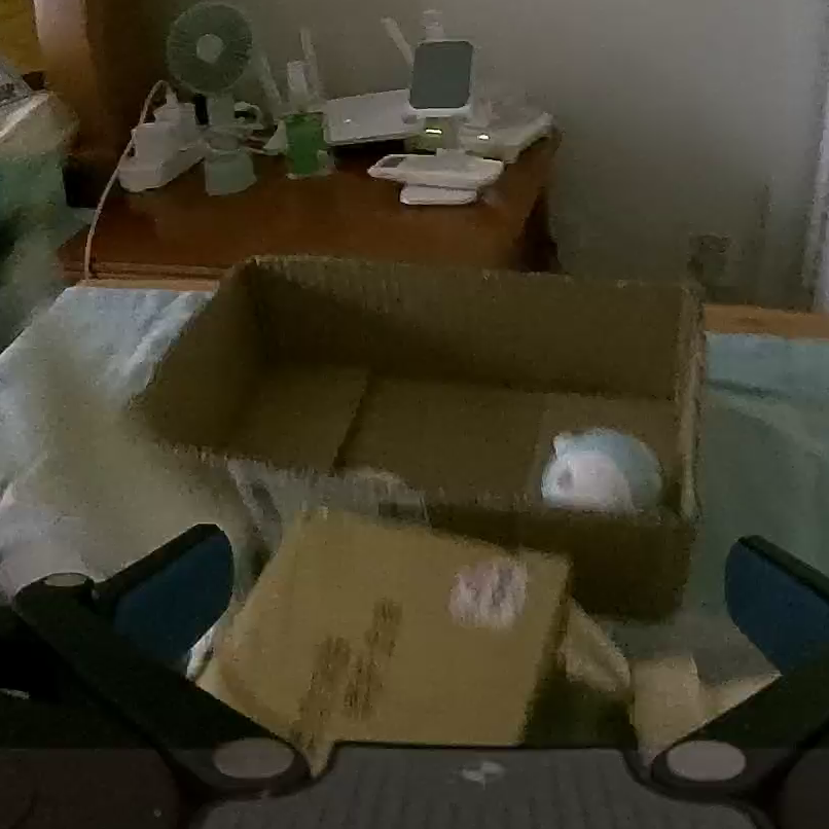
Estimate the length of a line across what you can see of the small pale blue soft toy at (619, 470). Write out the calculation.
True span ≈ 4.3 cm
Endpoints: (544, 465), (661, 474)
Span in pixels = √((661 - 544)² + (474 - 465)²) = 117 px
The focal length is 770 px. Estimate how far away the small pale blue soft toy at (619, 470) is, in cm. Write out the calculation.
Distance = focal length × true span / span in pixels = 770 × 4.3 / 117 = 28.3 cm
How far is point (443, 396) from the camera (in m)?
0.381
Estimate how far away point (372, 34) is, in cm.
89.2
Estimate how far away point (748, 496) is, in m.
0.318
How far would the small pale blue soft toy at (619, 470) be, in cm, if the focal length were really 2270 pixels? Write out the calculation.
Distance = focal length × true span / span in pixels = 2270 × 4.3 / 117 = 83.4 cm
